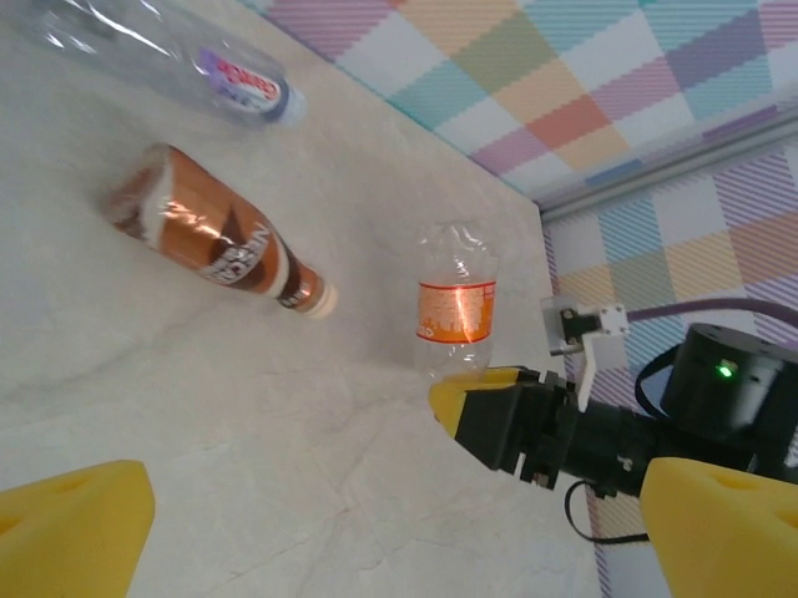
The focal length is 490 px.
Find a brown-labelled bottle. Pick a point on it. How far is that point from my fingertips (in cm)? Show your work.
Where the fingertips would meet: at (396, 485), depth ~ 9.3 cm
Brown-labelled bottle: at (218, 249), depth ~ 27.6 cm
Forward = object depth - fingertip depth = 27.6 - 9.3 = 18.3 cm
Right of the fingertips ~ -9.9 cm
Down from the fingertips ~ -6.4 cm
Distance = sqrt(forward**2 + right**2 + down**2) = sqrt(18.3**2 + (-9.9)**2 + (-6.4)**2) = 21.8 cm
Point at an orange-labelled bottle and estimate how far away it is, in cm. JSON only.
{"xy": [455, 300], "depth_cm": 34.4}
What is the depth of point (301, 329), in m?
0.386
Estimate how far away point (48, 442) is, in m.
0.244
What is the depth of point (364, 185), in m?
0.491
